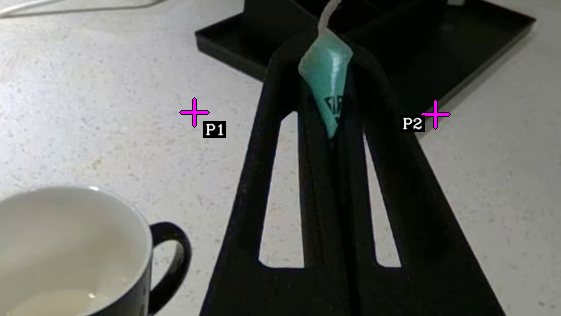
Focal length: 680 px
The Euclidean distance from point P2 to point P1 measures 0.228 metres.
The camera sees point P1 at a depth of 0.597 metres.
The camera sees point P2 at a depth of 0.645 metres.
